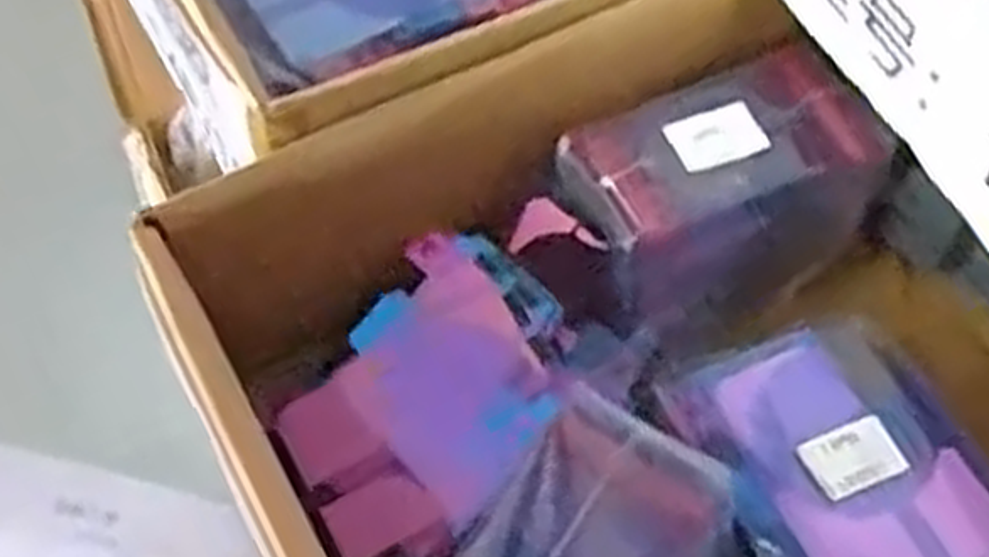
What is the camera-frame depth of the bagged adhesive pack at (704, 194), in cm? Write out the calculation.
Edge pixels: (607, 248), (888, 132)
Real size across the line of sight ≈ 10.4 cm
Size in the image = sqrt((888 - 607)^2 + (248 - 132)^2) = 304 px
Focal length ≈ 1340 px
Distance = focal length * real size / size in the image = 1340 * 10.4 / 304 = 45.8 cm
